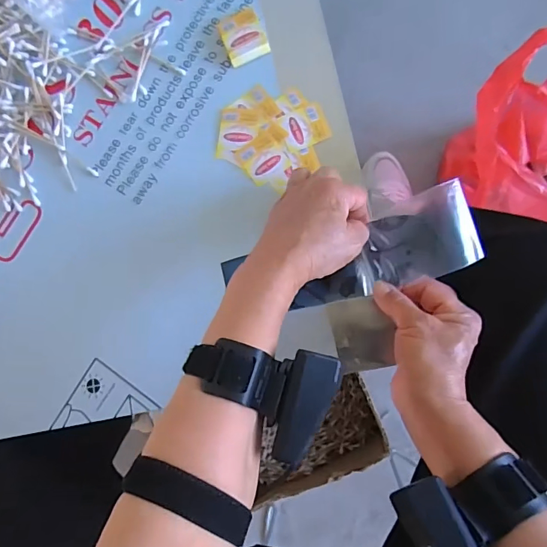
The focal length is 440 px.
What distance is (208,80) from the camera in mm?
443

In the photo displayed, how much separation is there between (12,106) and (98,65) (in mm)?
103

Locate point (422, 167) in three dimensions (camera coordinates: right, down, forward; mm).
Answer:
(281, -200, 837)

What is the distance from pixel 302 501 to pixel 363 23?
0.97 metres

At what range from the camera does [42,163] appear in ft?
1.48

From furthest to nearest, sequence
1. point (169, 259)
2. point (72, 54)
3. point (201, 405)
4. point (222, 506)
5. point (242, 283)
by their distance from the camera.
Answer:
1. point (222, 506)
2. point (72, 54)
3. point (169, 259)
4. point (242, 283)
5. point (201, 405)

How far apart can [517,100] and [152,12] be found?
541 mm

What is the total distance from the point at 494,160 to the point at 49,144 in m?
0.56

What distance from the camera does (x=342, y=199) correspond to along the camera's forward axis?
0.34m

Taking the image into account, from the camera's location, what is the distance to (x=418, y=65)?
946 mm

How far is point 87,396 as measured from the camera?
42.0cm

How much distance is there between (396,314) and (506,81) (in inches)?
16.46

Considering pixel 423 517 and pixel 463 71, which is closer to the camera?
pixel 423 517

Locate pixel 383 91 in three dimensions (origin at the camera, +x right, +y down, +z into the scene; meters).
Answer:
(0.229, -0.380, 0.925)

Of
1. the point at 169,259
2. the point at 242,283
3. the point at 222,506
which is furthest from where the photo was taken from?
the point at 222,506

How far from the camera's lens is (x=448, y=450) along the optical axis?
11.76 inches

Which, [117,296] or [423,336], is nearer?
[423,336]

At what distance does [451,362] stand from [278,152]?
0.24 m

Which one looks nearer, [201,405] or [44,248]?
[201,405]

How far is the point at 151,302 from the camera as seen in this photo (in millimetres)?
422

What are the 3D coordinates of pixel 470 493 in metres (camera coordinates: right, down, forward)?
(0.128, 0.143, 0.287)

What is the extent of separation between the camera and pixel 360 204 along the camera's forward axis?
35.9 cm

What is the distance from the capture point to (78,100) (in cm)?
45.5
